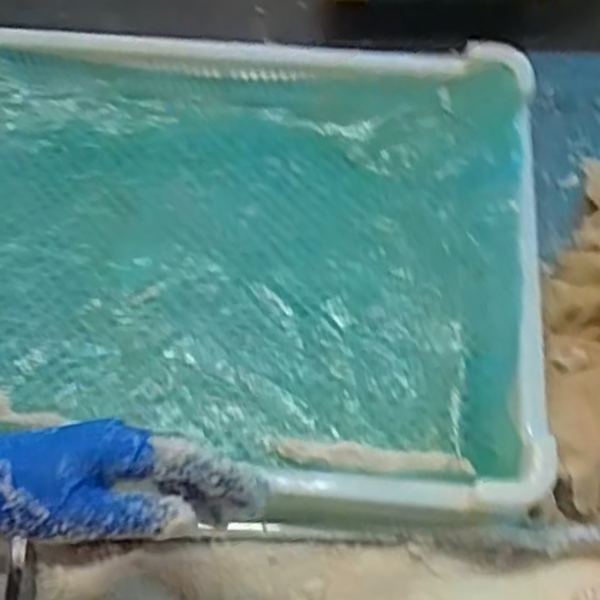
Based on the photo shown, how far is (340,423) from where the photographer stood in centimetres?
53.9

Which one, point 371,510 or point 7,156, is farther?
point 7,156

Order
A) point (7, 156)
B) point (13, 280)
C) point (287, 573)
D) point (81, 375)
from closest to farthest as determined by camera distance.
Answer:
point (287, 573), point (81, 375), point (13, 280), point (7, 156)

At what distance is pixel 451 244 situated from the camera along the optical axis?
2.021 feet

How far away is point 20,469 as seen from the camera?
13.71 inches

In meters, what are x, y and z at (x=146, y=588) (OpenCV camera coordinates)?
(-0.101, 0.187, 0.471)

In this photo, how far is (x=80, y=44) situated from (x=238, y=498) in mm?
477

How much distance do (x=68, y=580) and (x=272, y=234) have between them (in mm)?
308

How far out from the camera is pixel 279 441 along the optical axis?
516mm

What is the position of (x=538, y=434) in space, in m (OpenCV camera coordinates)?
(0.146, 0.084, 0.476)

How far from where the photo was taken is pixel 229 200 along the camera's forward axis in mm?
652

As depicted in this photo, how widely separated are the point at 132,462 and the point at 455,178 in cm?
38.4

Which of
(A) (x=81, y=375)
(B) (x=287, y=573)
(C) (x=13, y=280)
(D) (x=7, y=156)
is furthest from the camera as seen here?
(D) (x=7, y=156)

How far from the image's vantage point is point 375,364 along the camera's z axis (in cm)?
56.5

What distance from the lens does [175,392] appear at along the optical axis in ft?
1.782

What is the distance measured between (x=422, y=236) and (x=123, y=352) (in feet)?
0.817

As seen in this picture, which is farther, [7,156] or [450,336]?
[7,156]

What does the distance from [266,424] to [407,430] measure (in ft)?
0.327

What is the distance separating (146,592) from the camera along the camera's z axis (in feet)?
1.540

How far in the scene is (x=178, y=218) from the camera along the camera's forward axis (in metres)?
0.634

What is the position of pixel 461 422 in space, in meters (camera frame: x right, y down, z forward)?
(0.112, 0.087, 0.539)

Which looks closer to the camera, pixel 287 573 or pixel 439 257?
pixel 287 573

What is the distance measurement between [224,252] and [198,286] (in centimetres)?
3.5
